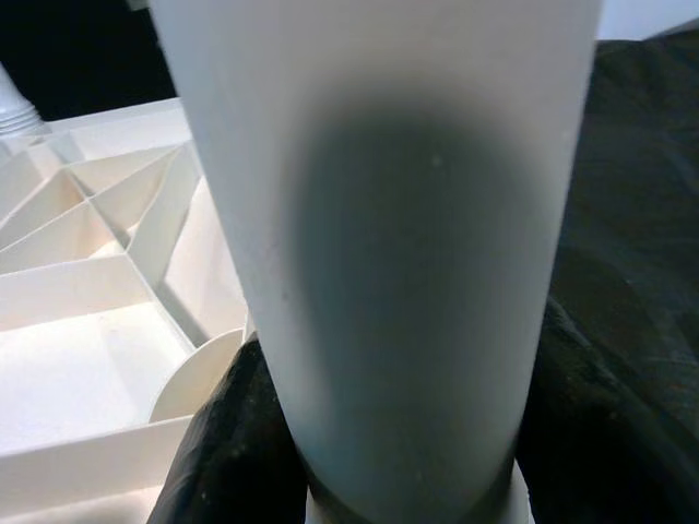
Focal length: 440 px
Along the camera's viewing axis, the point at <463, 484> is 5.9 cm out.
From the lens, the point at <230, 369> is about 6.8 cm away.
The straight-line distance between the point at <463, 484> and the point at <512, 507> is 1.4 cm.
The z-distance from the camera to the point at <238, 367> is 6.7 cm.
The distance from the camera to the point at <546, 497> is 6.2 cm.
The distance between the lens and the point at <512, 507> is 6.6 cm.
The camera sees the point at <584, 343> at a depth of 6.5 cm.
